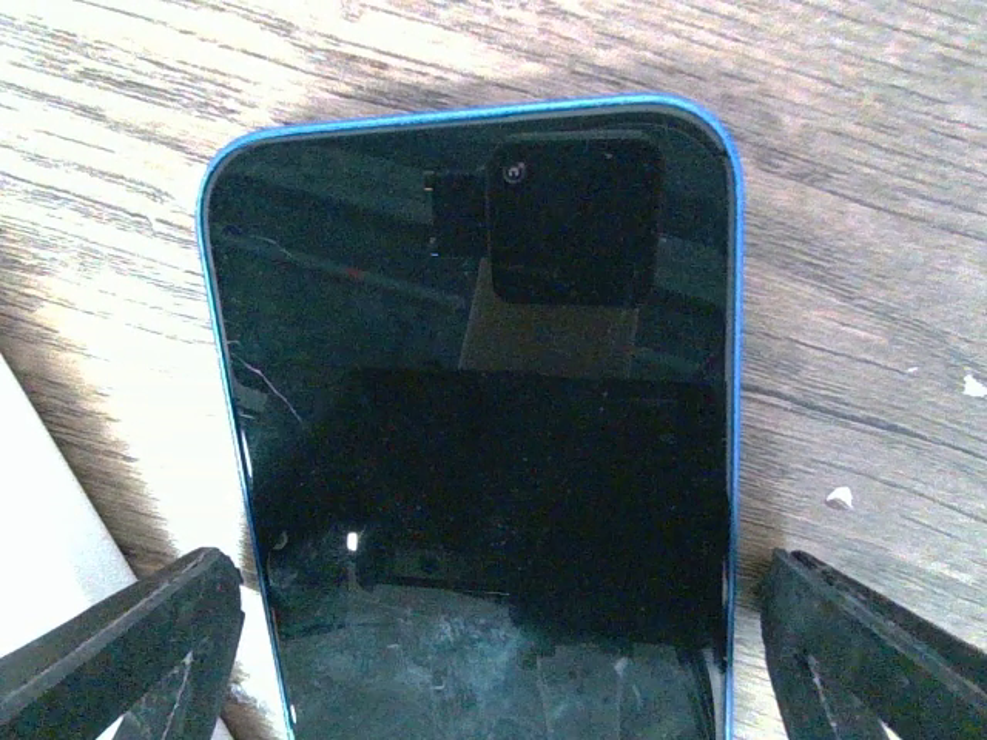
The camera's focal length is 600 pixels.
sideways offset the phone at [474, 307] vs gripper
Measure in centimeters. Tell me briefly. That's 0.4 centimetres left.
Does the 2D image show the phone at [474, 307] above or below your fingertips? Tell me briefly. In the 2D image, the phone at [474, 307] is above the fingertips.
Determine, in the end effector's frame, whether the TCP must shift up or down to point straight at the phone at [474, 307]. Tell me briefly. Shift up.
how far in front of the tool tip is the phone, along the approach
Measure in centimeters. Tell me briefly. It's 0.7 centimetres.
